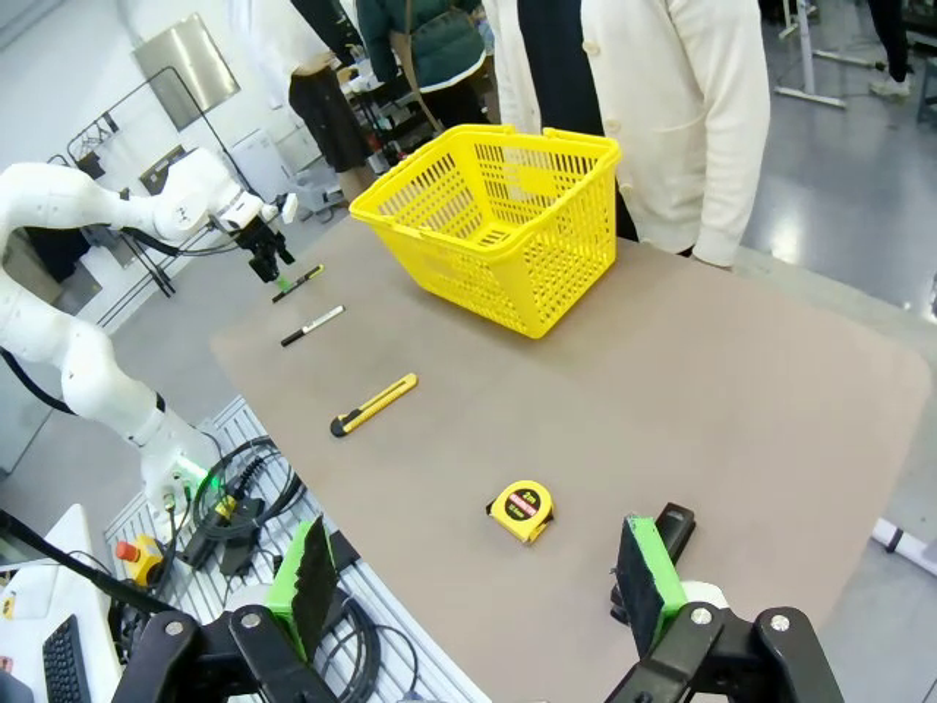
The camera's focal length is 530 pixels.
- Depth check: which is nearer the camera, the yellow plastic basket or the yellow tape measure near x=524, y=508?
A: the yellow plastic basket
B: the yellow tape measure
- B: the yellow tape measure
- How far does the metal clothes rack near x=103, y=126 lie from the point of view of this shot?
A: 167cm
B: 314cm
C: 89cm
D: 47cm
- B: 314cm
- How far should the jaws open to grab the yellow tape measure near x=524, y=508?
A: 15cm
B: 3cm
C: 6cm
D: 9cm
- C: 6cm
